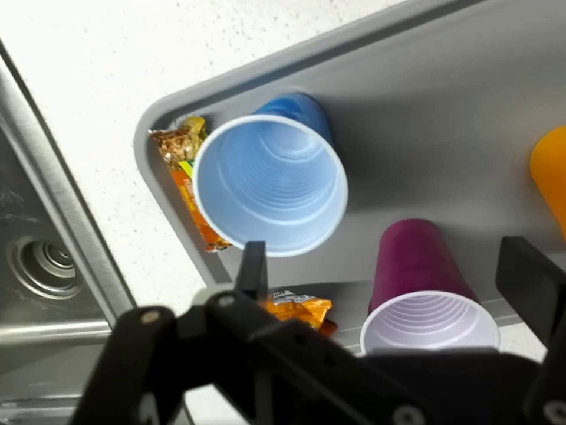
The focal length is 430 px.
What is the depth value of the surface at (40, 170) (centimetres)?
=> approximately 40.5 cm
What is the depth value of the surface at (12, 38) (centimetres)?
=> approximately 35.2 cm
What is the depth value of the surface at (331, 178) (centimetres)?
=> approximately 28.1 cm
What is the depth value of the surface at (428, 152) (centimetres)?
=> approximately 34.0 cm
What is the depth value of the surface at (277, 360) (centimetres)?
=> approximately 8.8 cm
